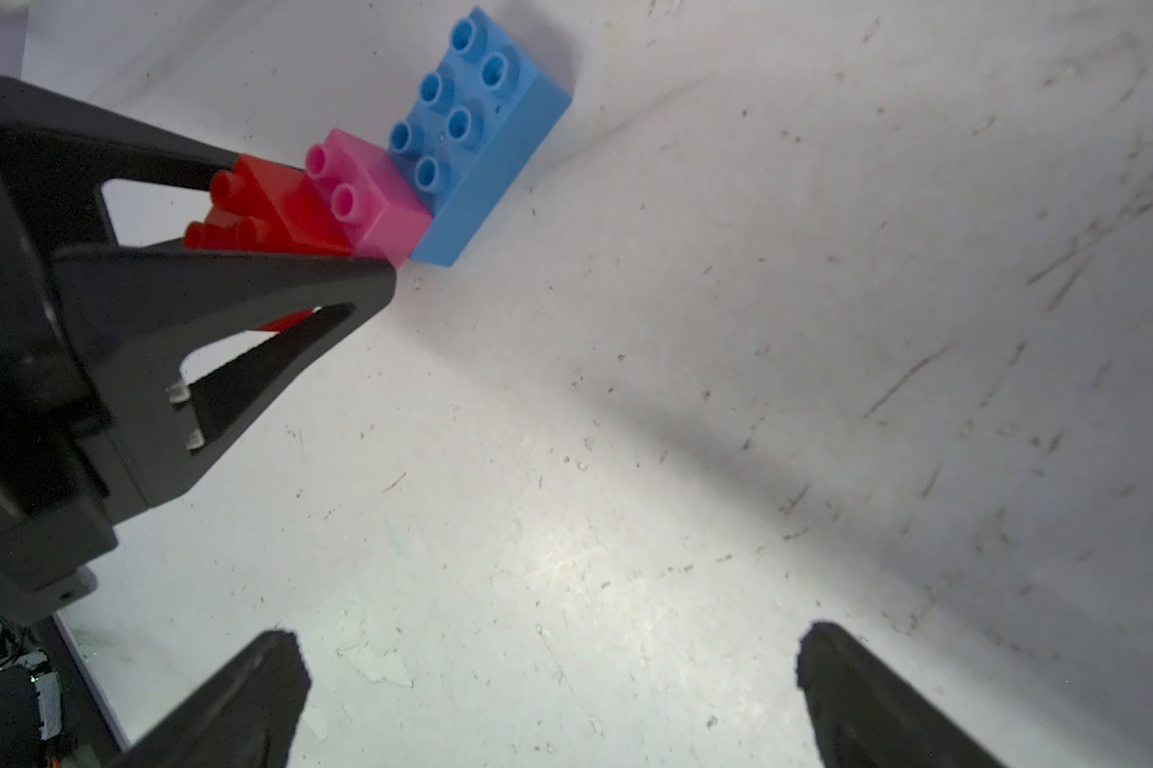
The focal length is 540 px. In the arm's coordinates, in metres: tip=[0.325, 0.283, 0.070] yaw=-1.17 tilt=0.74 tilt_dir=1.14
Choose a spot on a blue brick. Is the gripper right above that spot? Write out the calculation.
Blue brick: pixel (491, 156)
Going straight down, the gripper lands at: (654, 570)
Offset right in the image: about -0.040 m
Offset up in the image: about 0.105 m
Image right, in the arm's axes = (cos(yaw), sin(yaw)) = (cos(-1.17), sin(-1.17)) = (0.390, -0.921)
Image up, in the arm's axes = (-sin(yaw), cos(yaw)) = (0.921, 0.390)
Move = offset right * image right + offset up * image up = -0.040 * (0.390, -0.921) + 0.105 * (0.921, 0.390) = (0.081, 0.078) m
Target = tip + move = (0.325, 0.283) + (0.081, 0.078) = (0.406, 0.361) m
Distance to move = sqrt(0.081^2 + 0.078^2) = 0.112 m
Lined up (within 0.02 m)? 0.112 >= 0.02, so no
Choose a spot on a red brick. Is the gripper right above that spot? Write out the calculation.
Red brick: pixel (294, 212)
Going straight down, the gripper lands at: (654, 570)
Offset right in the image: about -0.073 m
Offset up in the image: about 0.085 m
Image right, in the arm's axes = (cos(yaw), sin(yaw)) = (cos(-1.17), sin(-1.17)) = (0.390, -0.921)
Image up, in the arm's axes = (-sin(yaw), cos(yaw)) = (0.921, 0.390)
Move = offset right * image right + offset up * image up = -0.073 * (0.390, -0.921) + 0.085 * (0.921, 0.390) = (0.050, 0.100) m
Target = tip + move = (0.325, 0.283) + (0.050, 0.100) = (0.375, 0.383) m
Distance to move = sqrt(0.050^2 + 0.100^2) = 0.112 m
Lined up (within 0.02 m)? 0.112 >= 0.02, so no
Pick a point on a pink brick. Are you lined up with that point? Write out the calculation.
Pink brick: pixel (382, 215)
Going straight down, the gripper lands at: (654, 570)
Offset right in the image: about -0.059 m
Offset up in the image: about 0.086 m
Image right, in the arm's axes = (cos(yaw), sin(yaw)) = (cos(-1.17), sin(-1.17)) = (0.390, -0.921)
Image up, in the arm's axes = (-sin(yaw), cos(yaw)) = (0.921, 0.390)
Move = offset right * image right + offset up * image up = -0.059 * (0.390, -0.921) + 0.086 * (0.921, 0.390) = (0.056, 0.088) m
Target = tip + move = (0.325, 0.283) + (0.056, 0.088) = (0.381, 0.371) m
Distance to move = sqrt(0.056^2 + 0.088^2) = 0.104 m
Lined up (within 0.02 m)? 0.104 >= 0.02, so no
